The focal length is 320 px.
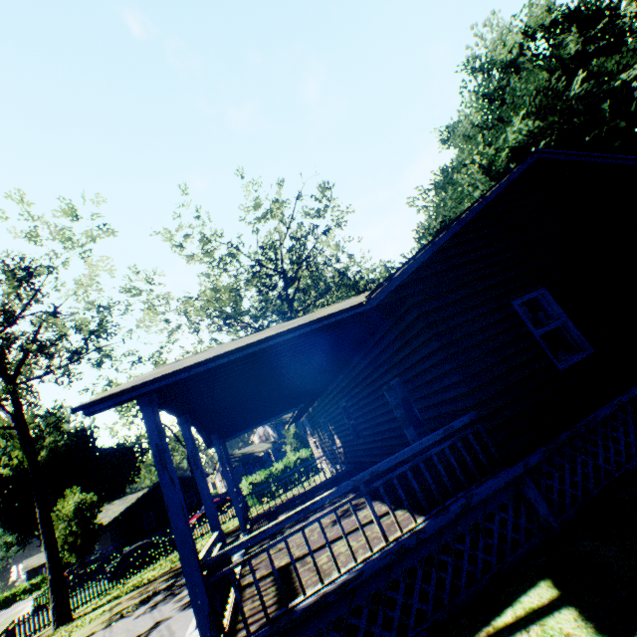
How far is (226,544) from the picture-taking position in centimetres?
628

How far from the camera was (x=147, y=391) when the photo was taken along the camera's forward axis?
4.41 metres

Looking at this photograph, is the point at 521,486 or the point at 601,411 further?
the point at 601,411

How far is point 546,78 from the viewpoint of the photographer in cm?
2562

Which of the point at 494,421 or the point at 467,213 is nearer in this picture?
the point at 494,421

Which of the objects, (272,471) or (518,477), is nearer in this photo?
(518,477)

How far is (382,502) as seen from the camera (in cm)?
710

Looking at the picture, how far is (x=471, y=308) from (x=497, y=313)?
56cm

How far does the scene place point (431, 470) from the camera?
304 inches

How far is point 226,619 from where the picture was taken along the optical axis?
467cm

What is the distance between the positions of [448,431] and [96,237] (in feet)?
71.6

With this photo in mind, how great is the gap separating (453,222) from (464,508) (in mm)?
5135

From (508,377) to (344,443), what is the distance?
10.0 metres

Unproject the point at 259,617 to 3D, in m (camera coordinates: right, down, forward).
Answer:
(-0.85, 4.27, 4.55)

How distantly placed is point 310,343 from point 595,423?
5.51 metres

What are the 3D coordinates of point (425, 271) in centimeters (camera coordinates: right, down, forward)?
(223, -99, 664)

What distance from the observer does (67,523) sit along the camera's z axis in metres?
29.5

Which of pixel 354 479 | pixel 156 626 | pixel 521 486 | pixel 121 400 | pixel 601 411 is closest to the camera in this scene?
pixel 121 400

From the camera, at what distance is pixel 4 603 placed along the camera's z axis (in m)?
55.3

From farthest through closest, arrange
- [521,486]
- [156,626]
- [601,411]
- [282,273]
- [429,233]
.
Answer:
[429,233], [282,273], [156,626], [601,411], [521,486]

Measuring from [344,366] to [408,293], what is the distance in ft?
16.8

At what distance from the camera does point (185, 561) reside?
161 inches

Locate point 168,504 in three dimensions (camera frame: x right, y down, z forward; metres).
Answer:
(-2.03, 2.52, 4.32)
